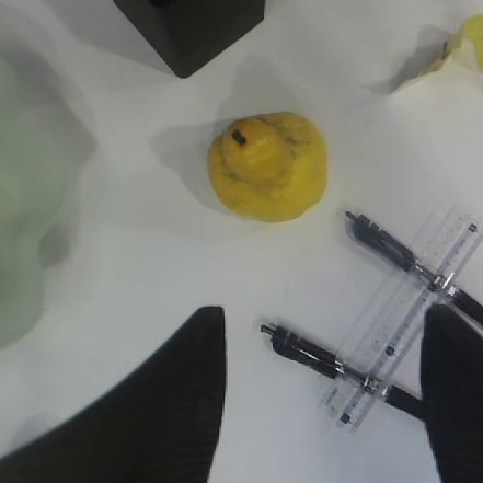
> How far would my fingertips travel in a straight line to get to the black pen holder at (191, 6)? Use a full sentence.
From the end effector fingertips to the black pen holder it is 21.5 centimeters.
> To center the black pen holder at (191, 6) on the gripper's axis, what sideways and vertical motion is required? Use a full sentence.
Aligning the claw with the black pen holder at (191, 6) in the gripper's frame takes 6.7 centimeters to the left and 6.7 centimeters up.
